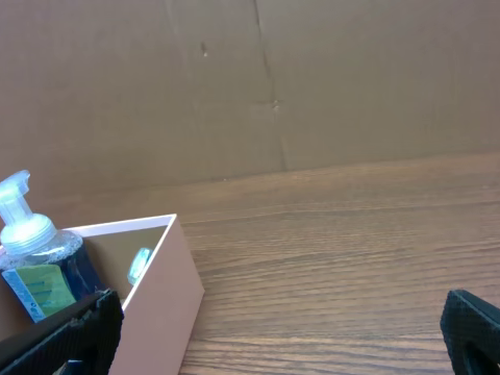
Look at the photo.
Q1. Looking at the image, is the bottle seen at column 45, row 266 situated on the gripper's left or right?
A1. Left, that's it.

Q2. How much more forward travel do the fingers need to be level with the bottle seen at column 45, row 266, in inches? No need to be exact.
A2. 7in from the fingertips.

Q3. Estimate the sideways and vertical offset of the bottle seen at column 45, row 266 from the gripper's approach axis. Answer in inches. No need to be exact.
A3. Shift 9in left and 5in down.

